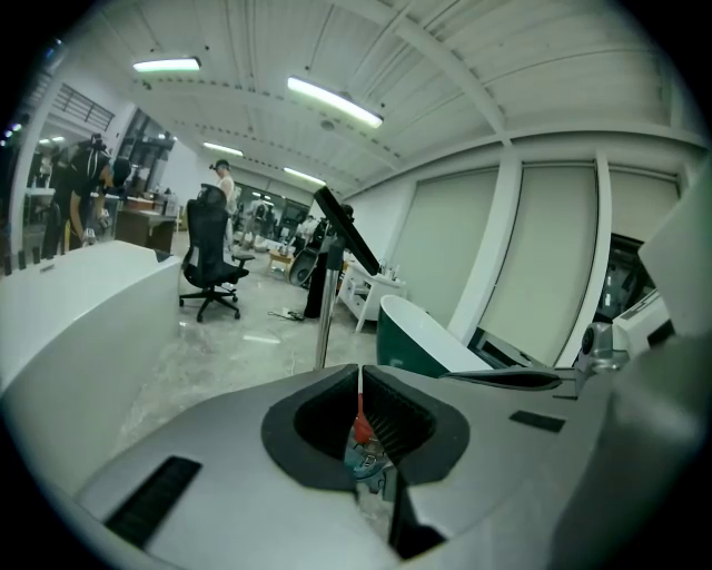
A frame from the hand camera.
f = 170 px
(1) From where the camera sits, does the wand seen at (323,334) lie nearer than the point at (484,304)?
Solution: yes
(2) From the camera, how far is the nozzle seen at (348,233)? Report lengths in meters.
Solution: 0.418m
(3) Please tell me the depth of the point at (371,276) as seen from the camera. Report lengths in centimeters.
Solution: 221.6cm
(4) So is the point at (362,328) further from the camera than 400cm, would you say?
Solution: no
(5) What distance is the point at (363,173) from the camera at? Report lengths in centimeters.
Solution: 387.7cm
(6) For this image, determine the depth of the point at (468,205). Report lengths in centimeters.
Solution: 181.6cm
